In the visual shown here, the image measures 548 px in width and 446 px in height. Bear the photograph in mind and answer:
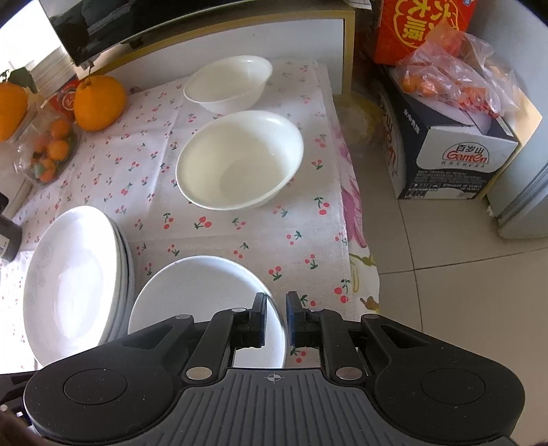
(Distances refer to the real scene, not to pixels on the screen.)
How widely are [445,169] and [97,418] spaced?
59.5 cm

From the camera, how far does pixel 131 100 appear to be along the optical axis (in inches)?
14.37

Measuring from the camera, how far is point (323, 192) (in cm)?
22.8

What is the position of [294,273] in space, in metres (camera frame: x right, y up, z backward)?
(0.016, -0.030, -0.204)

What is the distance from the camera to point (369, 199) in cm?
57.5

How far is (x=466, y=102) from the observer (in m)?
0.323

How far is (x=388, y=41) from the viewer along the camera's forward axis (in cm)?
38.5

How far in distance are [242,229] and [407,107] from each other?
404 mm

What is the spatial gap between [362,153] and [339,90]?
0.230 meters

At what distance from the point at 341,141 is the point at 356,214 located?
0.099m

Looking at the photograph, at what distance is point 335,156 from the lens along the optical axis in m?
0.242

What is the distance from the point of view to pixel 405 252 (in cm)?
51.3

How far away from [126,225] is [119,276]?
97mm

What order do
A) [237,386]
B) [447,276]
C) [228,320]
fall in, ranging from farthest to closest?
1. [447,276]
2. [228,320]
3. [237,386]

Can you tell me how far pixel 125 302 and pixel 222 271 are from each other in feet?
0.314

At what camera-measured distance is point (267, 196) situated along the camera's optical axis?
19.3cm

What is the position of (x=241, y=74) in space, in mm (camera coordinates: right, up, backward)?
(-46, 223, -300)

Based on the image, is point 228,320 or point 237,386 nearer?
point 237,386

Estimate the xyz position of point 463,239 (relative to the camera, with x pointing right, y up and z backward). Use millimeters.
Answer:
(456, -8, -498)

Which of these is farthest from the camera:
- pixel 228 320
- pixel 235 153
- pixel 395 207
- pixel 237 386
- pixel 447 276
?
pixel 395 207

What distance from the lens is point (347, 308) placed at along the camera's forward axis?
186 millimetres

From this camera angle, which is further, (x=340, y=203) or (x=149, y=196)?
(x=149, y=196)

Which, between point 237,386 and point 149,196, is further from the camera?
point 149,196
